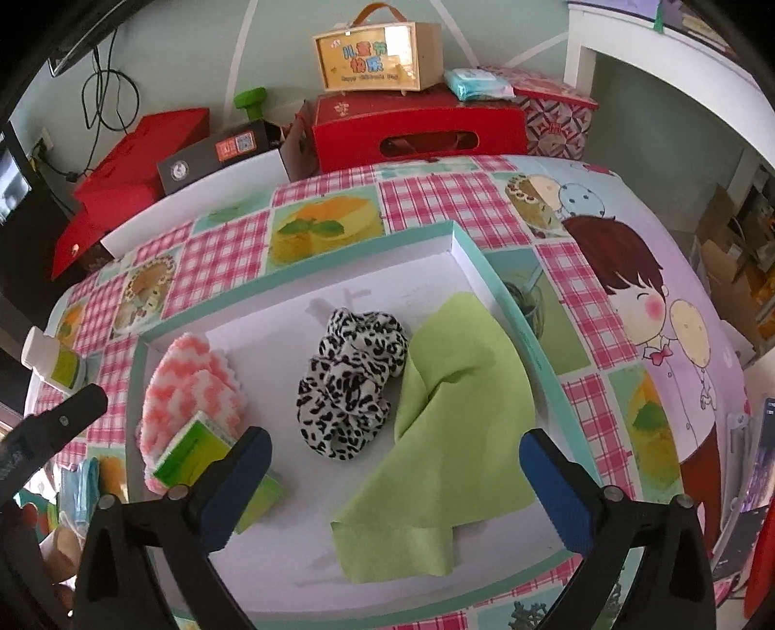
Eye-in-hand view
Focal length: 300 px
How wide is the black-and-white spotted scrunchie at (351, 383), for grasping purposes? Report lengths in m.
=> 0.042
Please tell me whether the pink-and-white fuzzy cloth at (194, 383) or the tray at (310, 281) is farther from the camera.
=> tray
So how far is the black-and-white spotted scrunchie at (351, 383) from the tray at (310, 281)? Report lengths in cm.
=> 10.4
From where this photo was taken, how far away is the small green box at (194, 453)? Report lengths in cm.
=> 11.7
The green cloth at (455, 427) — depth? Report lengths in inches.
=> 6.0
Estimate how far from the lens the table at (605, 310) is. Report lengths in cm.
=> 19.4
